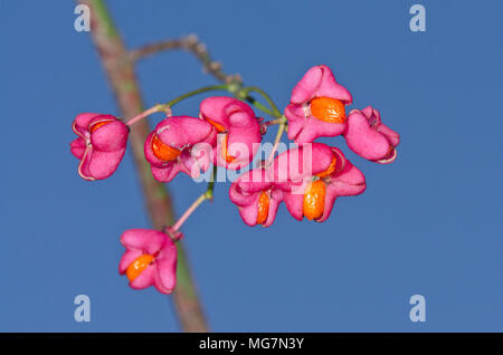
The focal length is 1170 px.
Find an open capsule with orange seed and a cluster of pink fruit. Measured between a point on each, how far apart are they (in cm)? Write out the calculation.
Open capsule with orange seed: pixel (318, 180), depth ≈ 21.2 cm
Cluster of pink fruit: pixel (236, 152), depth ≈ 20.7 cm
Difference in the image plane ≈ 1.6 cm
Depth difference = 21.2 - 20.7 = 0.5 cm
Total distance = sqrt(difference in the image plane^2 + depth difference^2) = sqrt(1.6^2 + 0.5^2) = 1.7 cm
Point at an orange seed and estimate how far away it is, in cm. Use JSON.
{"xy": [314, 200], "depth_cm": 20.9}
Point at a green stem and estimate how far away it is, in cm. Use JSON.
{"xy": [196, 93], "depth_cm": 21.9}
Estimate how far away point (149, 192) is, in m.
0.285
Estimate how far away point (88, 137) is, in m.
0.220
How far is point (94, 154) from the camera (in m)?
0.217
